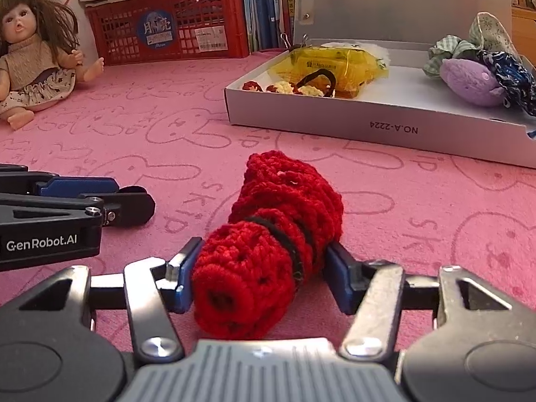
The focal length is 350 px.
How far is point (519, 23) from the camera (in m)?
0.371
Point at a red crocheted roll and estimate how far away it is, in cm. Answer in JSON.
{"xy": [267, 248], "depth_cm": 11.3}
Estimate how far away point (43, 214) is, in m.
0.127
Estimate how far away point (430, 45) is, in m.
0.401
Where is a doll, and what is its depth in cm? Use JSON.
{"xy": [31, 55], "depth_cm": 48.7}
